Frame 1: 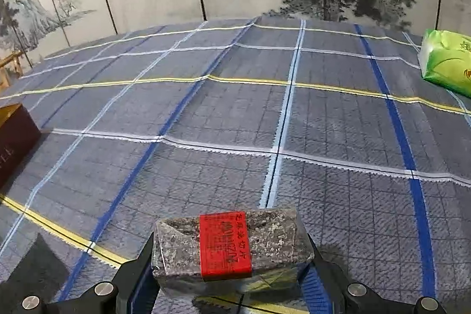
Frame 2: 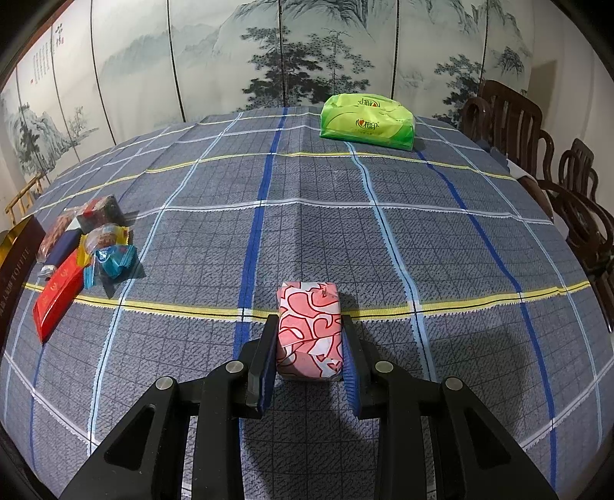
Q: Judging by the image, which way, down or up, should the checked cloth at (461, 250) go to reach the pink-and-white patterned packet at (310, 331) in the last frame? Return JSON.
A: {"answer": "down"}
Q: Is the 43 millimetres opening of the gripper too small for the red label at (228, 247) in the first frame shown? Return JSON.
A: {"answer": false}
